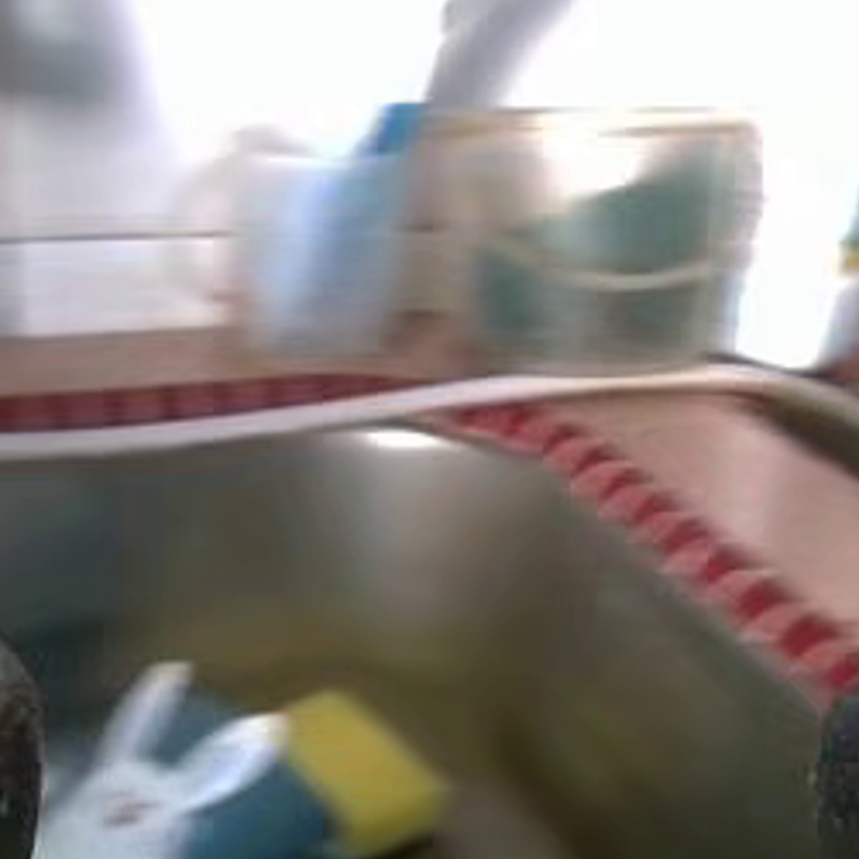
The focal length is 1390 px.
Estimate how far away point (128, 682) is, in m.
0.515
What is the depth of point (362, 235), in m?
0.497
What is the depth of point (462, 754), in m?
0.526
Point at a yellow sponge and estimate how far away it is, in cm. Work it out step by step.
Position in the image: (365, 771)
Endpoints: (320, 695), (408, 842)
Size in the image = √((408 − 320)² + (842 − 695)²) = 171 px
Actual size ≈ 6.7 cm
Distance = focal length × actual size / size in the image = 1390 × 6.7 / 171 = 54.5 cm
